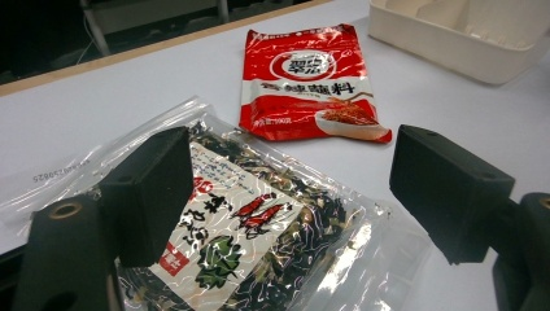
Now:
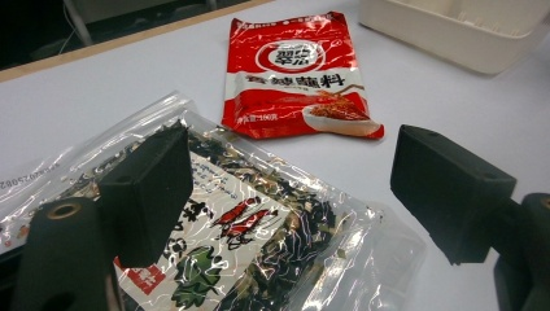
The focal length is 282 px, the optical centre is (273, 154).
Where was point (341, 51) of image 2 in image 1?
[351, 61]
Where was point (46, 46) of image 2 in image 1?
[65, 55]
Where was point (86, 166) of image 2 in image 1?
[115, 162]
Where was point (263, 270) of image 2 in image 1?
[279, 258]
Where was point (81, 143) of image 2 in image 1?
[108, 142]
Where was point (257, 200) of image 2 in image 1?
[272, 195]
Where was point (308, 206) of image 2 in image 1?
[320, 202]
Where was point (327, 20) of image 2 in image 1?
[338, 31]
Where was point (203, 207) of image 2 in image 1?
[222, 201]
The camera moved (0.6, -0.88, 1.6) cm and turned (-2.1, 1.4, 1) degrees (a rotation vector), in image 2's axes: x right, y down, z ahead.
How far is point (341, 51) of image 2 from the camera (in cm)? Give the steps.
Match in image 1: (351, 61)
Lens distortion: small
With the camera's turn undone = (351, 61) rotated by (2.1, -1.4, -1) degrees = (343, 49)
Parallax in x = 343 - 341 = 2 px, too small to triangulate
Depth by eye ≈ 34.9 cm
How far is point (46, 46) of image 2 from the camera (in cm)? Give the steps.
Match in image 1: (65, 55)
Lens distortion: small
With the camera's turn undone = (65, 55) rotated by (2.1, -1.4, -1) degrees = (49, 45)
Parallax in x = 49 - 46 = 3 px, too small to triangulate
Depth by eye ≈ 164.8 cm
